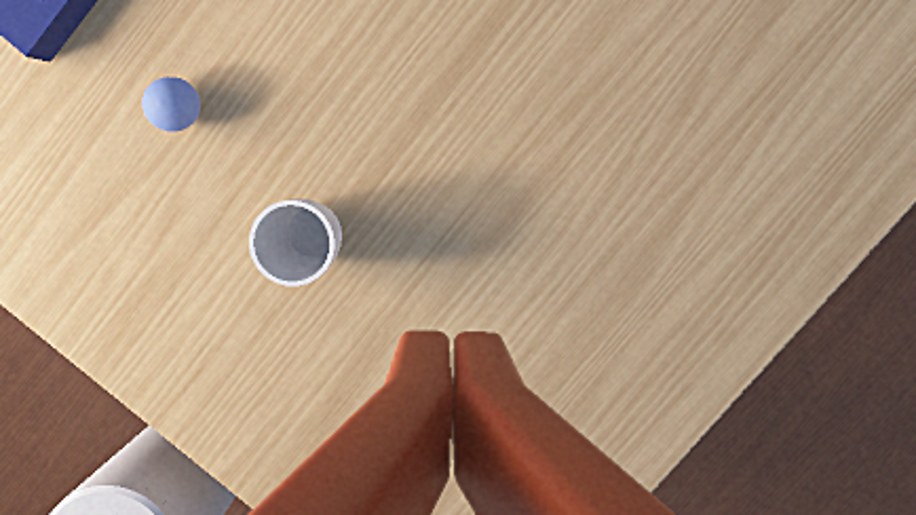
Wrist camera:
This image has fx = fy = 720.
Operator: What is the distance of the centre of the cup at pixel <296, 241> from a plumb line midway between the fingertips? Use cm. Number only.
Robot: 9.1
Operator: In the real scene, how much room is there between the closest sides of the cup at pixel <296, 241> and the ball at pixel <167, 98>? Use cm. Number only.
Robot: 7.3
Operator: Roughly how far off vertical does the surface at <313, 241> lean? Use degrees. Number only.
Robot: 89
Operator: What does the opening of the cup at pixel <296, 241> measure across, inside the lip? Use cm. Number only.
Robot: 4.1
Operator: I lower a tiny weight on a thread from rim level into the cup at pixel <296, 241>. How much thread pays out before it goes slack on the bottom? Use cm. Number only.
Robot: 5.2
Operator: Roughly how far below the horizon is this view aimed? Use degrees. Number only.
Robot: 82
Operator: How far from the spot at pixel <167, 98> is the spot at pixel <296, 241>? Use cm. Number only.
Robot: 11.1
